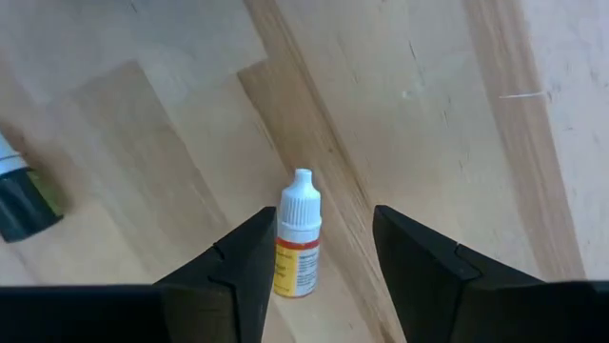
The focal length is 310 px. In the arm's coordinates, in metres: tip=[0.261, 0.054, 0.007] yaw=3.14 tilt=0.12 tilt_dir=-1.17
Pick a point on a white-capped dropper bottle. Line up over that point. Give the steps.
White-capped dropper bottle: at (297, 237)
Going straight down, the gripper lands at: (330, 204)
Gap right in the image ≈ -0.012 m
Gap up in the image ≈ -0.007 m
Image right, in the arm's axes = (cos(yaw), sin(yaw)) = (cos(3.14), sin(3.14)) = (-1.000, 0.002)
Image up, in the arm's axes = (-sin(yaw), cos(yaw)) = (-0.002, -1.000)
Move = gap right × image right + gap up × image up = -0.012 × (-1.000, 0.002) + (-0.007) × (-0.002, -1.000) = (0.012, 0.007) m
Target = tip + move = (0.261, 0.054) + (0.012, 0.007) = (0.273, 0.061) m
Length of the move = √(0.012² + 0.007²) = 0.014 m
Lined up before the move (within 0.02 m)? 0.014 < 0.02, so yes
